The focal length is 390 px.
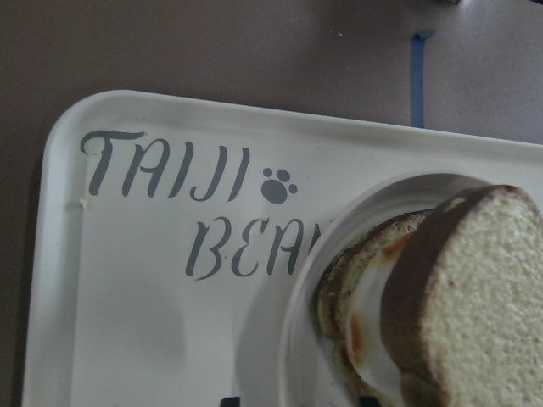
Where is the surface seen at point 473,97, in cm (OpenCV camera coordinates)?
(13.8, -7.4, 27.0)

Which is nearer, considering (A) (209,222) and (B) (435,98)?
(A) (209,222)

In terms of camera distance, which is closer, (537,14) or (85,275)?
(85,275)

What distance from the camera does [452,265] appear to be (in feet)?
0.496

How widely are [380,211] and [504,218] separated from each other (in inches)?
2.65

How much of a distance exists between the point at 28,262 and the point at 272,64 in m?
0.158

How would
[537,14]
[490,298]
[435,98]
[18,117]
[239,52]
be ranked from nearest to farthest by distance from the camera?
[490,298]
[18,117]
[239,52]
[435,98]
[537,14]

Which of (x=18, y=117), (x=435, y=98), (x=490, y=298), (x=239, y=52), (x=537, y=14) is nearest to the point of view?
(x=490, y=298)

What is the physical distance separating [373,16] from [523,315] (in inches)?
7.65

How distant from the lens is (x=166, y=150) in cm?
19.5

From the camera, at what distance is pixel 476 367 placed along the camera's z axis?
14.8cm

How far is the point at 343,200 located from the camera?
0.223 metres

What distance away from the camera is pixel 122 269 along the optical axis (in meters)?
0.180

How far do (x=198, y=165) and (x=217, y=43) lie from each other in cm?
7.0

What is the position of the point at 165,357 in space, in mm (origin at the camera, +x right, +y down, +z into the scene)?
(-49, 69, 180)

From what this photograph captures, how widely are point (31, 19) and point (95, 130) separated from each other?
0.061 m

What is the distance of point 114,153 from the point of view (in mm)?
187

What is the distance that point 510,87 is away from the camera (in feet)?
0.932

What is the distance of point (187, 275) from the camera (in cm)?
18.9

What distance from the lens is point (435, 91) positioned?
0.261 metres

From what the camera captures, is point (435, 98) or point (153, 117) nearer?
point (153, 117)

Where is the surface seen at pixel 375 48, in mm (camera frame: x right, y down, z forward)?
(65, -99, 250)

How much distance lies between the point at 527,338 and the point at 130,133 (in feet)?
0.643
